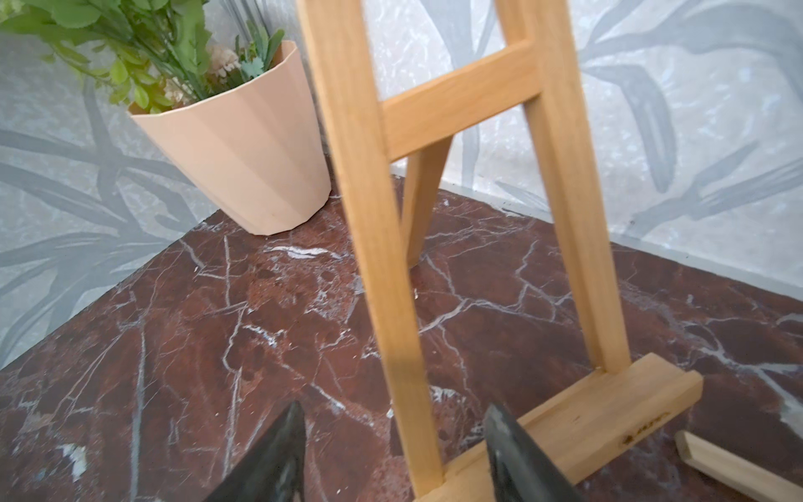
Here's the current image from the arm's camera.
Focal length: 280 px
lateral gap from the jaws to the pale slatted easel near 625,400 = 137mm to the right
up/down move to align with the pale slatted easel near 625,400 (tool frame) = 59mm down
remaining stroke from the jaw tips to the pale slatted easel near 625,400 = 51mm
